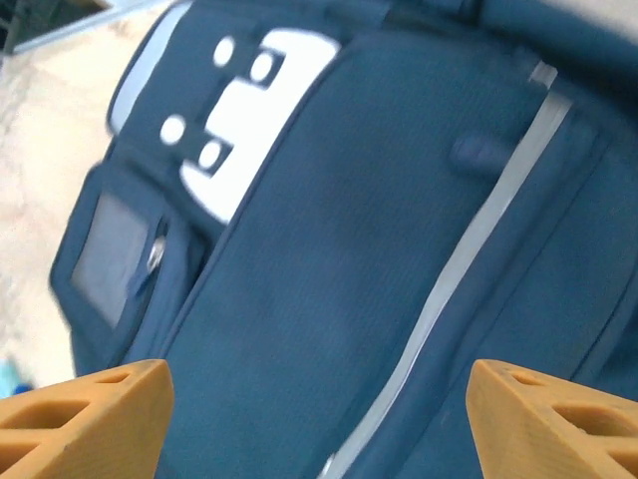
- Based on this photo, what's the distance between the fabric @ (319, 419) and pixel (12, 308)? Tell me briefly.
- It comes to 48.8 cm.
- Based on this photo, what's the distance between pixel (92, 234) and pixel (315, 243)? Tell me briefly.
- It comes to 21.9 cm.
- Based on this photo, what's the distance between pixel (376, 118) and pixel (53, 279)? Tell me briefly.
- It comes to 30.5 cm.
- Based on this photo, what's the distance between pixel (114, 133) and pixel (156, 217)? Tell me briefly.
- It comes to 9.6 cm.
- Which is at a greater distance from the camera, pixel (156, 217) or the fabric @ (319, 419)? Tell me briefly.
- That would be pixel (156, 217).
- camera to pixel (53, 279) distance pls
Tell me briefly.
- 32.5 cm, roughly.
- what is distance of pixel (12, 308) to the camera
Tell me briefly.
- Approximately 47.1 cm.
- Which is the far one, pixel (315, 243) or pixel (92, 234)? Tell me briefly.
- Pixel (92, 234) is deeper.
